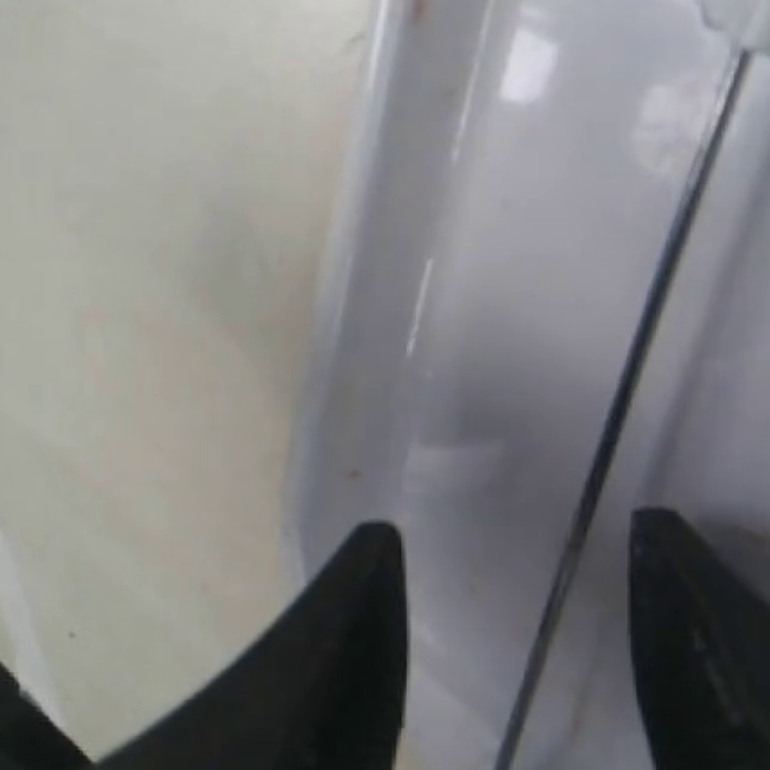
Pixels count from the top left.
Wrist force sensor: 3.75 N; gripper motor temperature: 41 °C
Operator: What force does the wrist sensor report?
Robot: The wrist sensor reports a force of 3.75 N.
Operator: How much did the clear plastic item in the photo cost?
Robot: The photo can't show what the clear plastic item cost.
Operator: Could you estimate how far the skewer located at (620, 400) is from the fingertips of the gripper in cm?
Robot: 3.2
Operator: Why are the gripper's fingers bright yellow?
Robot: They aren't bright yellow; the gripper's fingers are black.
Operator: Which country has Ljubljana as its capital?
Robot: Slovenia
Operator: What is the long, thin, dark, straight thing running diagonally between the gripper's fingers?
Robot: It is a thin, dark rod, much like a metal skewer.
